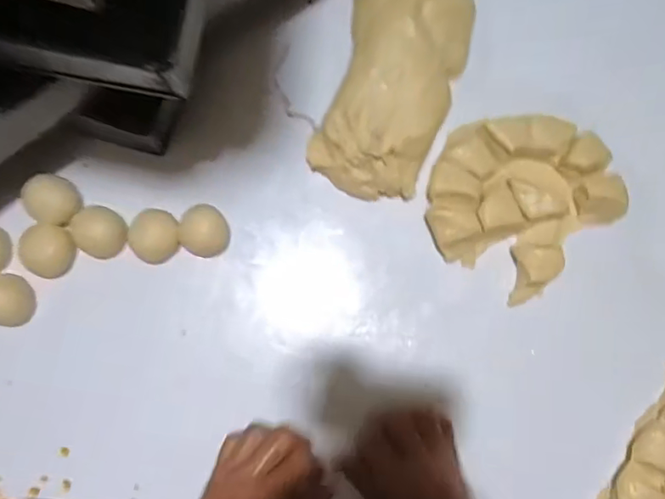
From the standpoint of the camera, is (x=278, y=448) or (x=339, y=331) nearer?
(x=278, y=448)

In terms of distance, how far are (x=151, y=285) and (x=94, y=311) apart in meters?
0.055

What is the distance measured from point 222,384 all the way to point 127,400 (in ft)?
0.283

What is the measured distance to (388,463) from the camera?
45.1 centimetres

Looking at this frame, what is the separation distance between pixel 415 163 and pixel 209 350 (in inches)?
10.47

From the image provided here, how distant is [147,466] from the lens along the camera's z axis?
0.490 m

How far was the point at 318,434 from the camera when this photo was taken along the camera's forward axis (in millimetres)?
496

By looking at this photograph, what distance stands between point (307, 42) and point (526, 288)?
32.6 cm

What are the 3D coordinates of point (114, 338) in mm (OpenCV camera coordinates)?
(-201, 82, 504)

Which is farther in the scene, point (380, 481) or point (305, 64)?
point (305, 64)

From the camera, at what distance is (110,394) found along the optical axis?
499mm

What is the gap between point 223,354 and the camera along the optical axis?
51.5 cm

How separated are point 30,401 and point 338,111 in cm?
38.6

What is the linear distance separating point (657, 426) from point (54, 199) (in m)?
0.597

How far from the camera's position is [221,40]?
536mm

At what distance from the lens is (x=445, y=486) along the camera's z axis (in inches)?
17.03

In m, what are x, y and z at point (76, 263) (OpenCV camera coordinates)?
(-0.234, 0.013, 0.507)

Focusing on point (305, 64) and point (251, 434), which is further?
point (305, 64)

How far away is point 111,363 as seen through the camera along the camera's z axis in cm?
50.3

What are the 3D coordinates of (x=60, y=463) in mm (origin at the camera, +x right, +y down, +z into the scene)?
(-243, 192, 488)

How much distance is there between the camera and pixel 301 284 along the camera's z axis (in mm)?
522
